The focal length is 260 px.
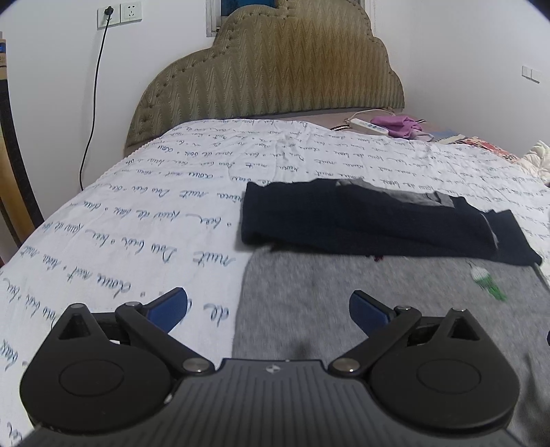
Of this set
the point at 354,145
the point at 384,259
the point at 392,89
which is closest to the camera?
the point at 384,259

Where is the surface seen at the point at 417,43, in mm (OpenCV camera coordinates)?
(1281, -1640, 1516)

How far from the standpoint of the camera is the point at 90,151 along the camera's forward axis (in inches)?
28.99

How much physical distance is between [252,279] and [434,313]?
183 millimetres

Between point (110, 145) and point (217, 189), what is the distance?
0.68 metres

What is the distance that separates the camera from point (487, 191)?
0.46 m

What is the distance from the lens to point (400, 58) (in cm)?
161.3

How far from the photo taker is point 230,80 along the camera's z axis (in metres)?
0.93

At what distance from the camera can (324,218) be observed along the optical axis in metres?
0.32

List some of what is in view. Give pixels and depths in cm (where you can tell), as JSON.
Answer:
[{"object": "white sheet", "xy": [138, 213], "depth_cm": 33.7}, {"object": "white remote", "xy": [370, 126], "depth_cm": 96.5}, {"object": "black cable", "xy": [93, 113]}, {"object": "grey garment", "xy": [401, 281], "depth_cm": 24.3}]

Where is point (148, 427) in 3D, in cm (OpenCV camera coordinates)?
(-2.5, 4.0, 3.6)

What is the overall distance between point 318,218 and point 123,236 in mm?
253

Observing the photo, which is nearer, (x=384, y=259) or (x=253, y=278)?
(x=253, y=278)

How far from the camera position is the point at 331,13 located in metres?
1.02

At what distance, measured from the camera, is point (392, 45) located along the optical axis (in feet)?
4.86

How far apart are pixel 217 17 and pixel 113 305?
1.14m

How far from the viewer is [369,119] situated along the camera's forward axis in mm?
1249

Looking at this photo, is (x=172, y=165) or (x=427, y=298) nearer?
(x=427, y=298)
